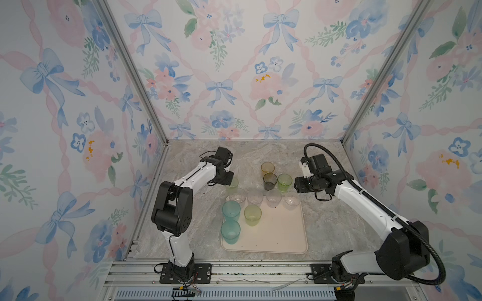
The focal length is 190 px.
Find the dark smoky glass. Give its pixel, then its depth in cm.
(270, 179), 100.8 cm
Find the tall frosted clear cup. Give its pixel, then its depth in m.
(255, 196), 0.936 m
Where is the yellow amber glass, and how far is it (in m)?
(267, 167), 1.025 m
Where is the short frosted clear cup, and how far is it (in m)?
(274, 198), 0.971 m
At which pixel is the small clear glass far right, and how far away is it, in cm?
(291, 199), 94.7 cm
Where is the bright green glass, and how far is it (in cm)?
(283, 181), 104.4 cm
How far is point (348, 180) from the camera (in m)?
0.56
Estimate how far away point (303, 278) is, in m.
0.75
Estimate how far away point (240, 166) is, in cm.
111.7
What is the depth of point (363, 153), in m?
1.10
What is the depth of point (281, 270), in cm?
77.5
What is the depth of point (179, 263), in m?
0.62
